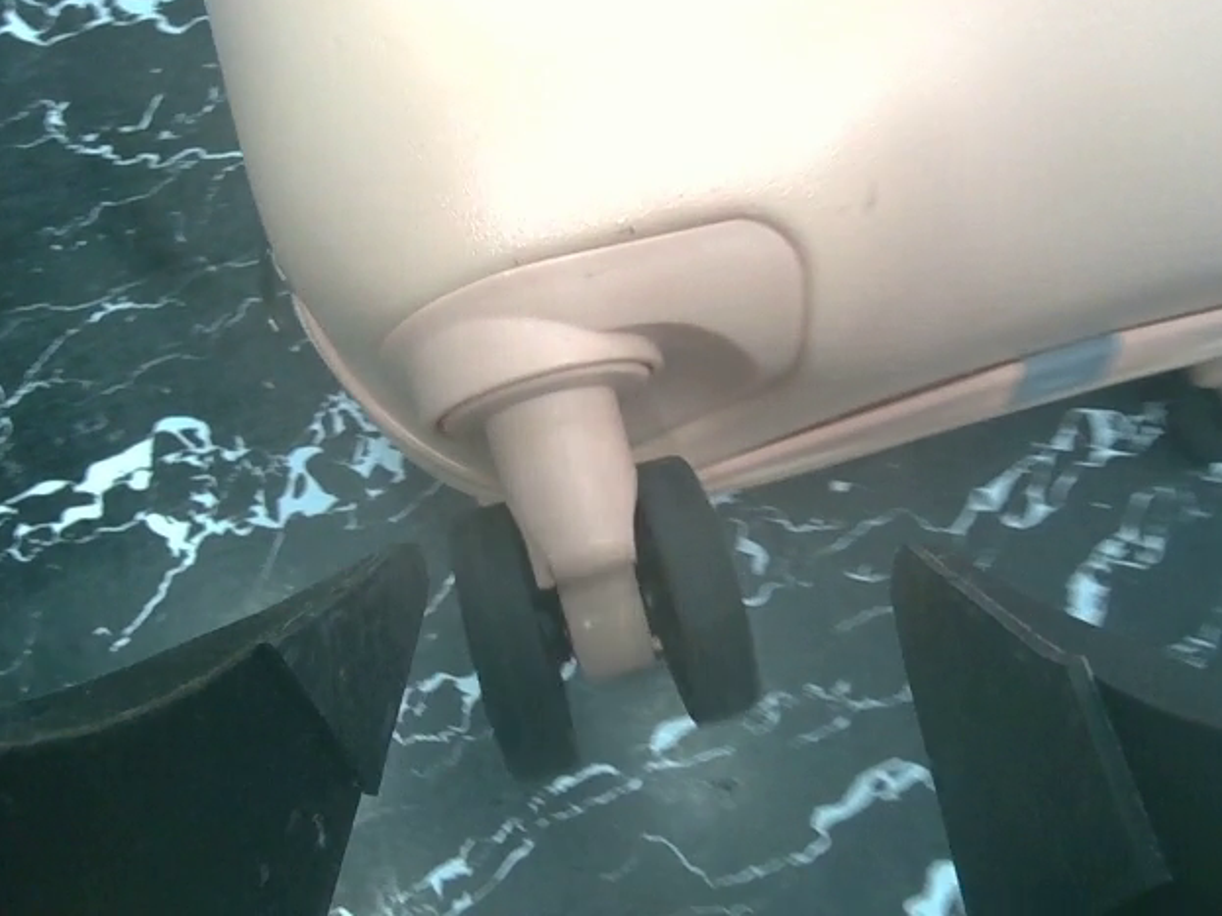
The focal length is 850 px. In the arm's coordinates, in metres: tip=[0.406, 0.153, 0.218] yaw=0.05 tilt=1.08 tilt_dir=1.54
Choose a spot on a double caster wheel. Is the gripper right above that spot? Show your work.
Double caster wheel: pixel (687, 567)
Spot straight below the gripper: (656, 563)
Gap right in the image ≈ 0.006 m
Gap up in the image ≈ 0.000 m
Image right, in the arm's axes = (cos(yaw), sin(yaw)) = (cos(0.05), sin(0.05)) = (0.999, 0.050)
Image up, in the arm's axes = (-sin(yaw), cos(yaw)) = (-0.050, 0.999)
Move = gap right * image right + gap up * image up = 0.006 * (0.999, 0.050) + 0.000 * (-0.050, 0.999) = (0.006, 0.000) m
New position = tip + move = (0.406, 0.153) + (0.006, 0.000) = (0.412, 0.153) m
Distance to move = sqrt(0.006^2 + 0.000^2) = 0.006 m
Lined up (within 0.02 m)? 0.006 < 0.02, so yes
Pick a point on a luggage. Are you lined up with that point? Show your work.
Luggage: pixel (720, 228)
Spot straight below the gripper: (656, 563)
Gap right in the image ≈ 0.008 m
Gap up in the image ≈ 0.053 m
Image right, in the arm's axes = (cos(yaw), sin(yaw)) = (cos(0.05), sin(0.05)) = (0.999, 0.050)
Image up, in the arm's axes = (-sin(yaw), cos(yaw)) = (-0.050, 0.999)
Move = gap right * image right + gap up * image up = 0.008 * (0.999, 0.050) + 0.053 * (-0.050, 0.999) = (0.005, 0.053) m
New position = tip + move = (0.406, 0.153) + (0.005, 0.053) = (0.411, 0.206) m
Distance to move = sqrt(0.005^2 + 0.053^2) = 0.053 m
Lined up (within 0.02 m)? 0.053 >= 0.02, so no
